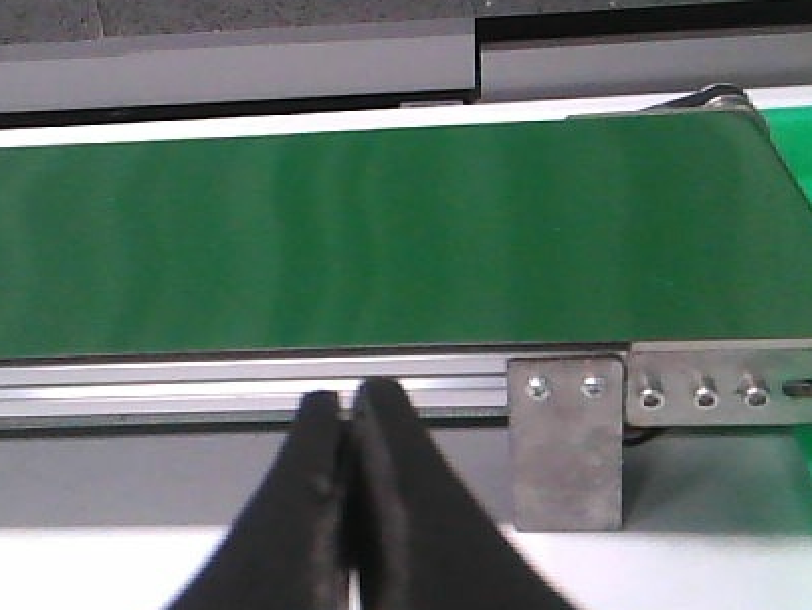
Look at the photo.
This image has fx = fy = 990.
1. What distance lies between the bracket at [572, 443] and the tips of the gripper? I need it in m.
About 0.194 metres.
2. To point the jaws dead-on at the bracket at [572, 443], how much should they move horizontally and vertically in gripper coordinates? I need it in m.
0.066 metres right, then 0.103 metres down.
